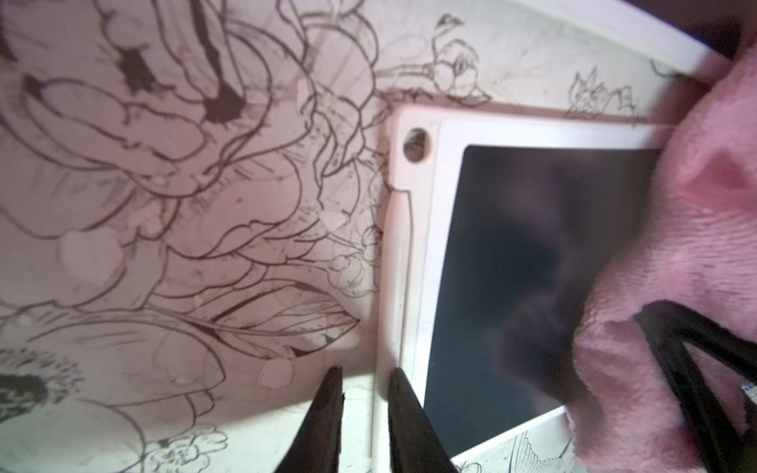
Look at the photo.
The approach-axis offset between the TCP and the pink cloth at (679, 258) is 0.016 meters.
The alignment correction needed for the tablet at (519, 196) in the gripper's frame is 0.050 meters right and 0.059 meters up.
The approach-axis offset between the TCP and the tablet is 0.020 meters.
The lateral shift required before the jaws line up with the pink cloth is 0.109 meters right.
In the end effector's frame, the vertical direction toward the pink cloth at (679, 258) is up.
